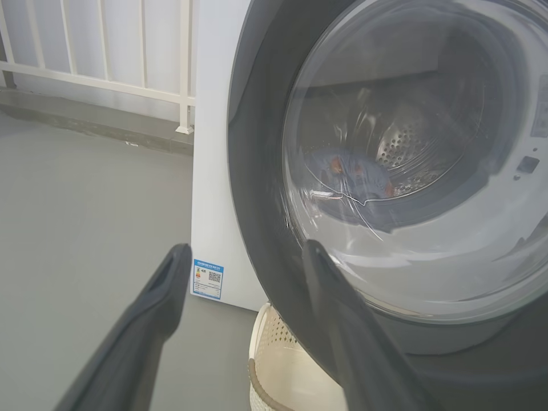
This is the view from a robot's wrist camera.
Can you tell how far the surface at <43, 157> is from the camera?
1.018 metres.

Please report the distance between the lens and the surface at <10, 341>.
0.472 metres.

At what distance from the camera does the surface at <42, 73> appear?
1.091 metres.

Report the depth value at the surface at <172, 234>.
0.791 metres.

Find the distance between the surface at <4, 311> and the camera.
0.512 metres.

How far away does the surface at <374, 232> sit from the point where this was shot?
0.495 metres.

